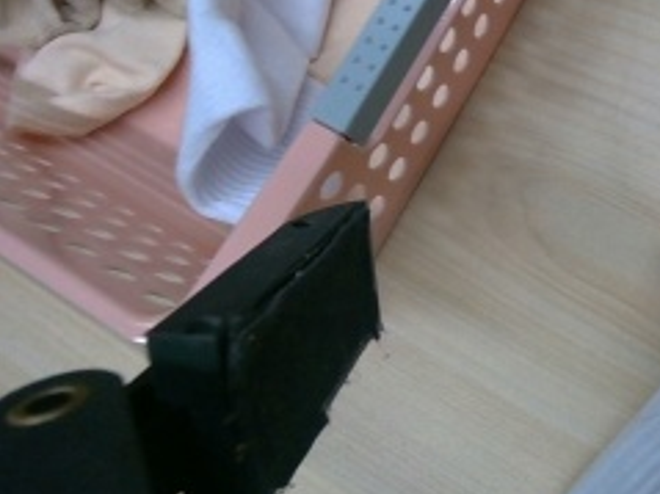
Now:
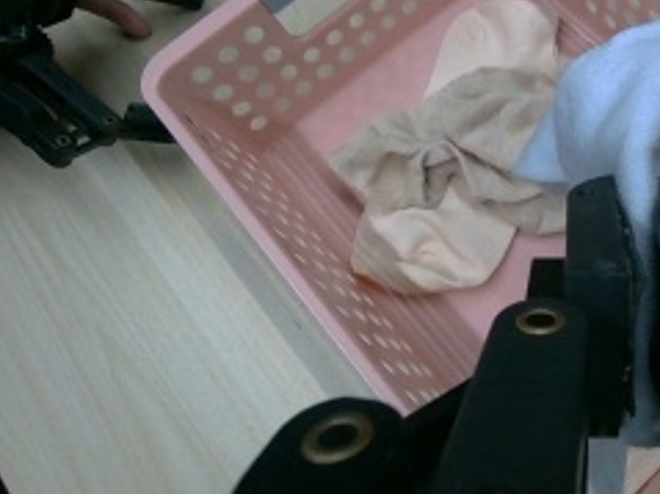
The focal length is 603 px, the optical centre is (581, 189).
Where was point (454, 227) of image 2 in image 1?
[109, 41]
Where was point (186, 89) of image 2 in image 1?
out of view
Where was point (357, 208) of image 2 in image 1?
[10, 68]
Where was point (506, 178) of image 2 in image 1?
out of view
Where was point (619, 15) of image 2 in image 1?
out of view
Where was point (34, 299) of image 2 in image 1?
out of view
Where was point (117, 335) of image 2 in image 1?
out of view
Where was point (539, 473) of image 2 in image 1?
on the gripper
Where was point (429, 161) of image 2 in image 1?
out of view
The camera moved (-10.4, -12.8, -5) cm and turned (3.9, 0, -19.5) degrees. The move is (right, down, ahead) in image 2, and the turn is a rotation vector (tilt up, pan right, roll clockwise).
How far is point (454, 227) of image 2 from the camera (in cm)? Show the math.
Same point in image 1: (109, 41)
Lens distortion: small
Corrected for the turn = (109, 41) rotated by (-3.9, 0, 19.5) degrees = (188, -62)
Shift in y = -62 - 227 = -289 px
Pixels from centre = -62 - 189 = -251 px
Depth = (focal length · move down - pixels from centre · move ahead) / shift = (603 · (-12.8) - (-251) · (-5)) / (-289) = (-7718.4 - 1255) / (-289) = -8973.4 / (-289) = 31.0 cm
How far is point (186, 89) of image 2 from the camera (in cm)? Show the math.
Same point in image 1: out of view, so can't triangulate
Depth ≈ 27.6 cm
